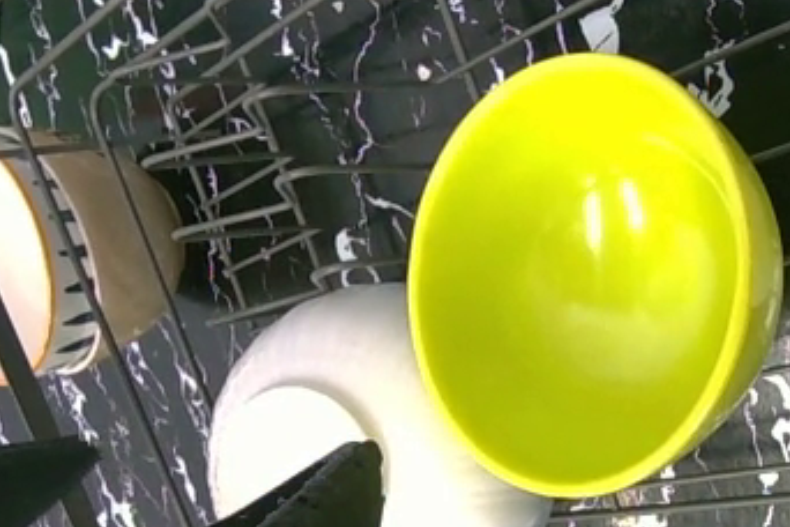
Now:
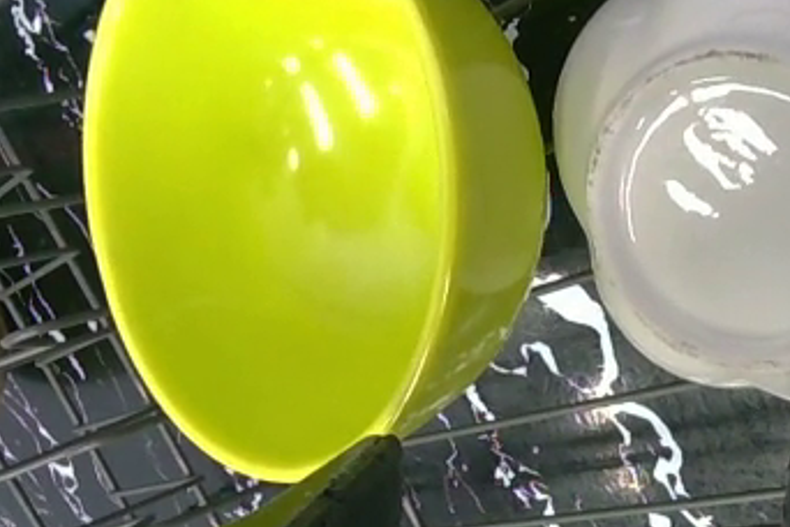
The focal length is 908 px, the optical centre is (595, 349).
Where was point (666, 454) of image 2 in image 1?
[786, 415]
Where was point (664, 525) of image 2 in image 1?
[771, 478]
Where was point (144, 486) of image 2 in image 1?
hidden
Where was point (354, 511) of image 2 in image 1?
on the gripper
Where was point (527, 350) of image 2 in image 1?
hidden
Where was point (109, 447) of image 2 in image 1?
hidden
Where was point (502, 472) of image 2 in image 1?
hidden
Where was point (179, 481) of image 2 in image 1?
hidden
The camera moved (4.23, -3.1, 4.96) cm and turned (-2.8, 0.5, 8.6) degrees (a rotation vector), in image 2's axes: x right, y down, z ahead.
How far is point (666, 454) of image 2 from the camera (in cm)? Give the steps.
In image 1: (786, 415)
Lens distortion: small
With the camera's turn undone = (786, 415) rotated by (2.8, -0.5, -8.6) degrees = (782, 342)
Shift in x = 782 − 666 = 116 px
Pixels from centre = 782 − 595 = 187 px
Depth = (focal length × move right − pixels from centre × move ahead) ÷ shift = (908 × 4.23 − 187 × 4.96) ÷ 116 = (3840.84 − 927.52) ÷ 116 = 2913.32 ÷ 116 = 25.1 cm
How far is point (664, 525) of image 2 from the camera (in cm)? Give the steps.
In image 1: (771, 478)
Lens distortion: small
With the camera's turn undone = (771, 478) rotated by (2.8, -0.5, -8.6) degrees = (776, 406)
Shift in y = 406 − 525 = -119 px
Pixels from centre = 406 − 349 = 57 px
Depth = (focal length × move down − pixels from centre × move ahead) ÷ shift = (908 × (-3.1) − 57 × 4.96) ÷ (-119) = (-2814.8 − 282.72) ÷ (-119) = -3097.52 ÷ (-119) = 26.0 cm
